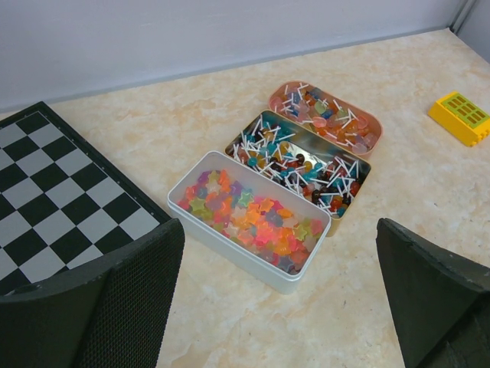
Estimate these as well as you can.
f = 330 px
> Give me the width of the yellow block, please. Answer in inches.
Edge to edge, the yellow block spans 2.7 in.
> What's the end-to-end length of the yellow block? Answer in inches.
Judging from the image, the yellow block is about 4.1 in long.
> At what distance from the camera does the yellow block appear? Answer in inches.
The camera is separated from the yellow block by 23.2 in.
